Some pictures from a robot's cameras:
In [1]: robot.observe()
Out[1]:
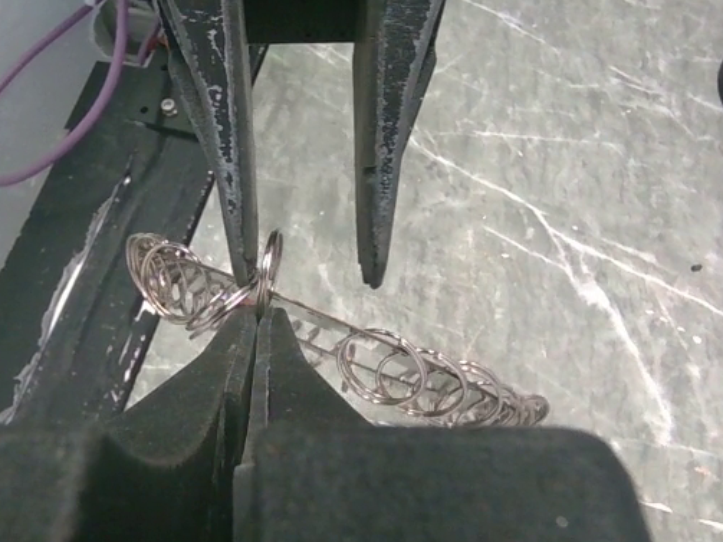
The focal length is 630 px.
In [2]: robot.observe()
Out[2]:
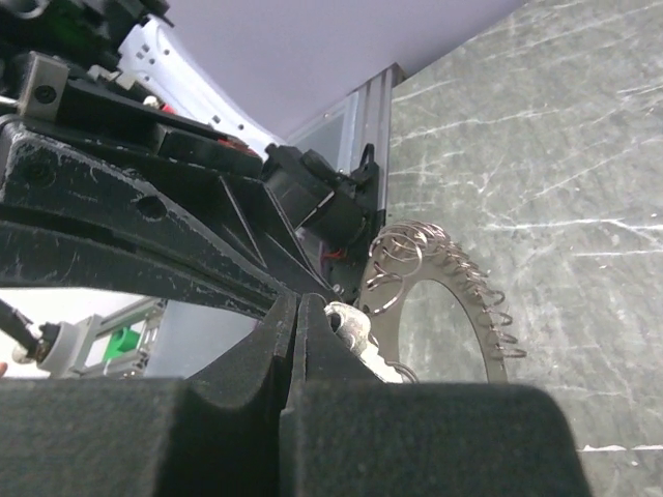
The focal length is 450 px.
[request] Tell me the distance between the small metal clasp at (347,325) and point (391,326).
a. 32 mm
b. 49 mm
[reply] a
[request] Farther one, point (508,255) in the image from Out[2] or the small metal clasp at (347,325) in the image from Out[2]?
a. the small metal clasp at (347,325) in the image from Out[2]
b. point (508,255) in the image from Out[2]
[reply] b
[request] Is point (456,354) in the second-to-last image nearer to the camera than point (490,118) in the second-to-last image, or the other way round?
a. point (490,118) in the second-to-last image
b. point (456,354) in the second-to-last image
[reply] b
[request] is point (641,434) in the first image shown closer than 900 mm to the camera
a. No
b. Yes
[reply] b
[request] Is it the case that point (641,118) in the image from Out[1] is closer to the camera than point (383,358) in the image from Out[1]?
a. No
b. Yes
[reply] a
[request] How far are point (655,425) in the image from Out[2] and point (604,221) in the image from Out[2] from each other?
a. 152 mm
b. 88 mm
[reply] a
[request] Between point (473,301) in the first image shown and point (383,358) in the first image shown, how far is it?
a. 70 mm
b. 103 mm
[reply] a
